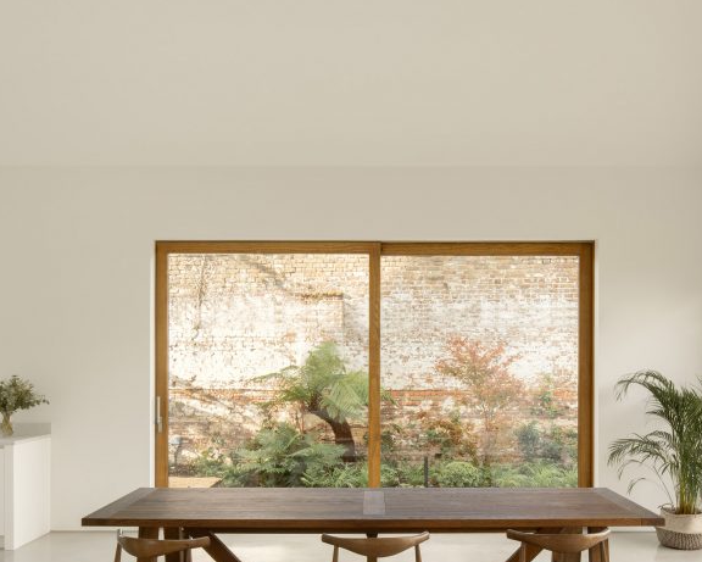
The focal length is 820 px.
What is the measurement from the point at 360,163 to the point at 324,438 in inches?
87.3

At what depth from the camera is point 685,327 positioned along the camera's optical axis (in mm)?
6474

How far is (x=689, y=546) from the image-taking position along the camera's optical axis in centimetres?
571

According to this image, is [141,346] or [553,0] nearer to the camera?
[553,0]

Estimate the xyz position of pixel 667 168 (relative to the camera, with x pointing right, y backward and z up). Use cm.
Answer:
(252, -660, 89)

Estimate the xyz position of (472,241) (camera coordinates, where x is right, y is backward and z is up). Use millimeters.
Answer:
(980, -6660, 311)

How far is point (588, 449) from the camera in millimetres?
6571

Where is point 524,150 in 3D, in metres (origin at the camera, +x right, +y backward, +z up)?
(1.35, -6.46, 1.01)

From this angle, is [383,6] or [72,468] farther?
[72,468]

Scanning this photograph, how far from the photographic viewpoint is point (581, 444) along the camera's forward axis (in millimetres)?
6590

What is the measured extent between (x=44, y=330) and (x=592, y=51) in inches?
181

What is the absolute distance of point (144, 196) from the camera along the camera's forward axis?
21.8 ft

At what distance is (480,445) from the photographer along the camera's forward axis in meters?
6.58

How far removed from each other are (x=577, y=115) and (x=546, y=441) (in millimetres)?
2566

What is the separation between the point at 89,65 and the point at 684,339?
16.0 feet

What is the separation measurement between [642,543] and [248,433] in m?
3.15

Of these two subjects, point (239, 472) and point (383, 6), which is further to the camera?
point (239, 472)

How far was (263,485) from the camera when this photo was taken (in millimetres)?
6596

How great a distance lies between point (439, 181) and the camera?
6614 millimetres

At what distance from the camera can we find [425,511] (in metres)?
3.84

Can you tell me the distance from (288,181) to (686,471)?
371 centimetres
